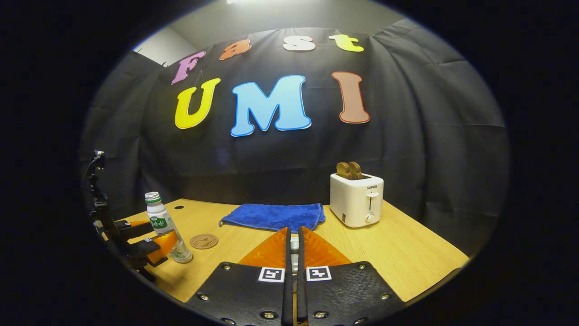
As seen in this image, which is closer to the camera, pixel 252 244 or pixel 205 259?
pixel 205 259

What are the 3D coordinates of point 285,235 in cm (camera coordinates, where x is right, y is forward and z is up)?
(-0.4, 12.3, -7.4)

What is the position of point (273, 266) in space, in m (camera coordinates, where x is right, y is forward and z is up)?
(-0.011, 0.074, -0.075)

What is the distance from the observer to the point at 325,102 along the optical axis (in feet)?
1.912

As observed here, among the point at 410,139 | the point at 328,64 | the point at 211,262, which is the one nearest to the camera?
the point at 211,262

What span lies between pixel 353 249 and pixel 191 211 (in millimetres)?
666

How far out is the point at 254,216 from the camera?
465 millimetres

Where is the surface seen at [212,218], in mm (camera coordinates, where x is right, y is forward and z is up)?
(-303, 475, -231)

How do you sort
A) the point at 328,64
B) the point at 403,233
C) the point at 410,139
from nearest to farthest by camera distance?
the point at 403,233 < the point at 410,139 < the point at 328,64

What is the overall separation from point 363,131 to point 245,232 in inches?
26.30

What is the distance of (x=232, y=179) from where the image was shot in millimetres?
638

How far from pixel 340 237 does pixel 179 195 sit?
0.846m

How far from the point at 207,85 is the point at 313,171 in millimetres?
758

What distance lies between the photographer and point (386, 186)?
1.936ft

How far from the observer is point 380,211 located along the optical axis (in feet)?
1.215

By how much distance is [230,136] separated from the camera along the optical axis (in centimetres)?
61.5

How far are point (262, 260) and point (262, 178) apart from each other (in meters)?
0.560

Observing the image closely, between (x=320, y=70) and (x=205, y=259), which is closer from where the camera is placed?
(x=205, y=259)

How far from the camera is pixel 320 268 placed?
65 mm

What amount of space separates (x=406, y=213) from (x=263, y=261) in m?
0.706

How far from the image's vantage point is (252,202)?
649mm

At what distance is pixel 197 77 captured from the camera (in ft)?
1.849

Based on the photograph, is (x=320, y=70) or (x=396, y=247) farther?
(x=320, y=70)
